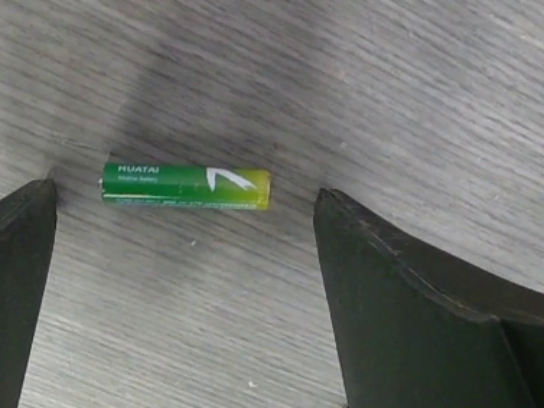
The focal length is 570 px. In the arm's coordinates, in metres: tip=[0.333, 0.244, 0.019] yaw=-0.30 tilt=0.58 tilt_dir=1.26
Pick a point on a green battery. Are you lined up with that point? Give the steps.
Green battery: pixel (129, 185)
Spot straight below the gripper: (183, 195)
Offset right in the image: about -0.013 m
Offset up in the image: about 0.005 m
Image right, in the arm's axes = (cos(yaw), sin(yaw)) = (cos(-0.30), sin(-0.30)) = (0.955, -0.296)
Image up, in the arm's axes = (-sin(yaw), cos(yaw)) = (0.296, 0.955)
Move = offset right * image right + offset up * image up = -0.013 * (0.955, -0.296) + 0.005 * (0.296, 0.955) = (-0.011, 0.009) m
Goal = tip + move = (0.333, 0.244) + (-0.011, 0.009) = (0.322, 0.253) m
Length of the move = sqrt((-0.011)^2 + 0.009^2) = 0.014 m
Lined up (within 0.02 m)? 0.014 < 0.02, so yes
